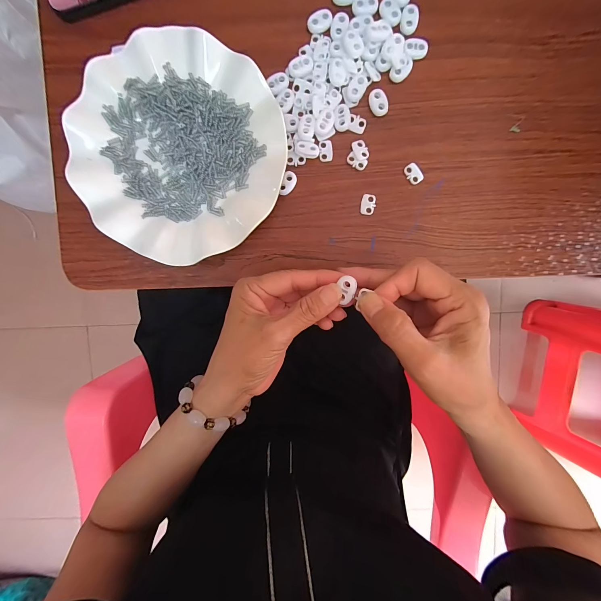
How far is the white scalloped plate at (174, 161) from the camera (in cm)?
24.9
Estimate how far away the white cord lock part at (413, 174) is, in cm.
25.9
